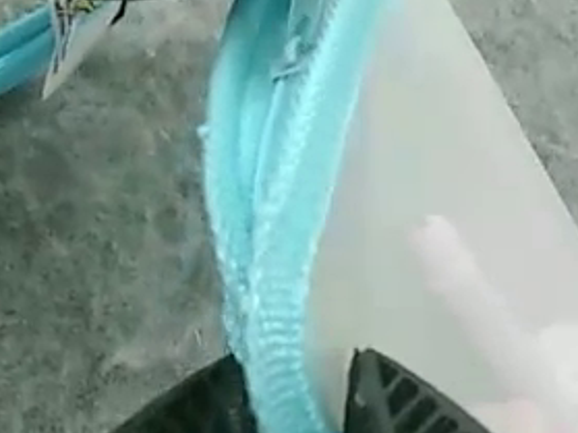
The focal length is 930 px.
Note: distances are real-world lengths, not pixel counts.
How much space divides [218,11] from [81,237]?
0.084m

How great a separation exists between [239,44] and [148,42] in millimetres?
120

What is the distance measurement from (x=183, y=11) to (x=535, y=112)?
0.124 meters

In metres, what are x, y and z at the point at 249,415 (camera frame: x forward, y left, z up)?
(0.125, 0.005, -0.026)

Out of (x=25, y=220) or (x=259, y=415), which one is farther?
(x=25, y=220)

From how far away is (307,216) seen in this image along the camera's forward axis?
143 mm

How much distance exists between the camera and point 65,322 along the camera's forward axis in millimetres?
235

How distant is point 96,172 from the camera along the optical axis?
252 mm

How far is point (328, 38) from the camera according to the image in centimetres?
16.0

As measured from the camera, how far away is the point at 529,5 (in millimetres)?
335

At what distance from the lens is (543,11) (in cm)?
33.7

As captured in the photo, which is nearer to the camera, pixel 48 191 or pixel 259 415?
pixel 259 415

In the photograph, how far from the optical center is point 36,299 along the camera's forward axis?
23.5cm

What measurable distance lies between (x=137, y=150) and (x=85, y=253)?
0.033 m

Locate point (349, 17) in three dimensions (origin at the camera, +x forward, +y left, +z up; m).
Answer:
(0.164, -0.011, 0.035)

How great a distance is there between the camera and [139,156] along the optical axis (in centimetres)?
25.8
